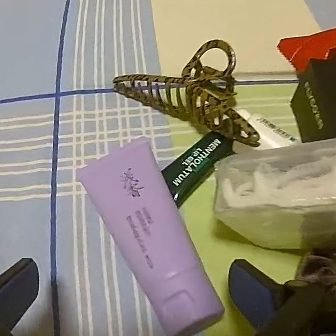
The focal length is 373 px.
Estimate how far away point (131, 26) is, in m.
0.275
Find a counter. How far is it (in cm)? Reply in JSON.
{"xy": [22, 67], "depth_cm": 25.8}
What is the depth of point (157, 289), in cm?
16.1
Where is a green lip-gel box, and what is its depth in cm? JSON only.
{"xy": [194, 166], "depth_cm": 20.5}
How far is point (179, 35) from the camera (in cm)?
26.9
